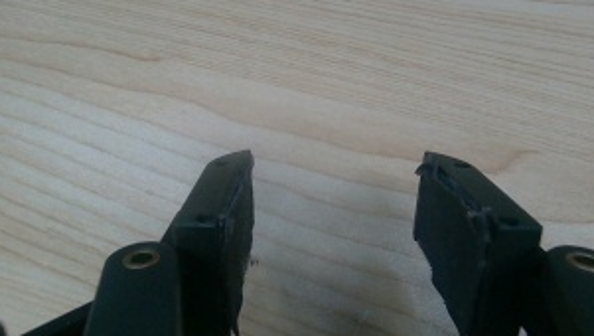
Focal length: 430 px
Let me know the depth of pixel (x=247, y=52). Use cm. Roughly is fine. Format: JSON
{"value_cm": 16}

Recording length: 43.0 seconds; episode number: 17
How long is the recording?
43.0 seconds

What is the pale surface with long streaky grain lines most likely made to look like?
Wood

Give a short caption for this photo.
Dark gripper fingers above a wood-grain surface

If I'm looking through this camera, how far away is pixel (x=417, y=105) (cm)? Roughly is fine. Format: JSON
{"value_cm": 15}

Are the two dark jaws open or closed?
Open

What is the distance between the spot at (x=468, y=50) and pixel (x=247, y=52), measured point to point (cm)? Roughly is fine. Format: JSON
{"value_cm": 9}

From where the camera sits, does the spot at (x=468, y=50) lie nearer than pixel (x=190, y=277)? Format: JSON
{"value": false}

